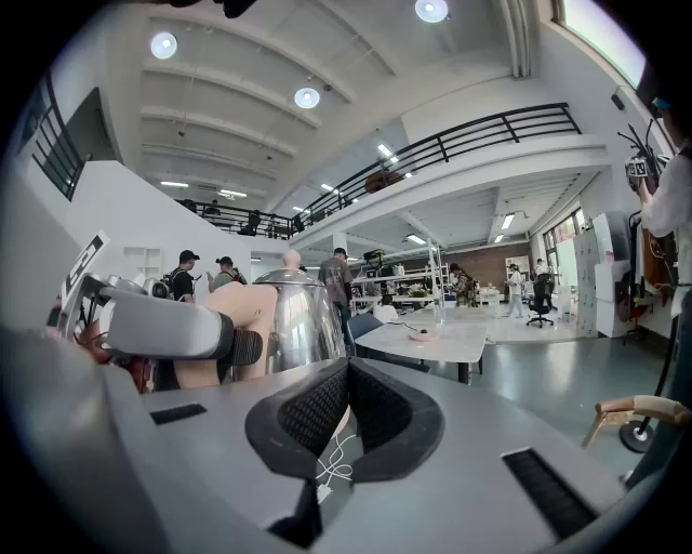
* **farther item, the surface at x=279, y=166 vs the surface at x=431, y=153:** surface at x=279, y=166
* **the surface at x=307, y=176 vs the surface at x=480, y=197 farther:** surface at x=307, y=176
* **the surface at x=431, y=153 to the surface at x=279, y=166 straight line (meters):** 5.69
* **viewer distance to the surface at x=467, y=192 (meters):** 2.09
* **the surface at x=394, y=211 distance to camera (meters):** 2.88
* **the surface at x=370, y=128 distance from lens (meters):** 3.29
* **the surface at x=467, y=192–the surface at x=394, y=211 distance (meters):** 1.31
